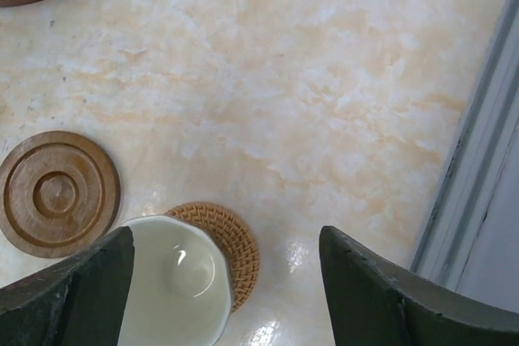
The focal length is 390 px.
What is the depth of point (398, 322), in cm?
8.0
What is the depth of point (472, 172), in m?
0.35
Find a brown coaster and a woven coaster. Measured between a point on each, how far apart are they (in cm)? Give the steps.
Brown coaster: pixel (57, 181), depth ~ 33.8 cm
Woven coaster: pixel (203, 214), depth ~ 33.2 cm
Difference across the image ~ 13.1 cm
Depth difference = 33.8 - 33.2 = 0.6 cm
Straight-line distance = sqrt(difference across the image**2 + depth difference**2) = sqrt(13.1**2 + 0.6**2) = 13.1 cm
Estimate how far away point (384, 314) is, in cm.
8.7
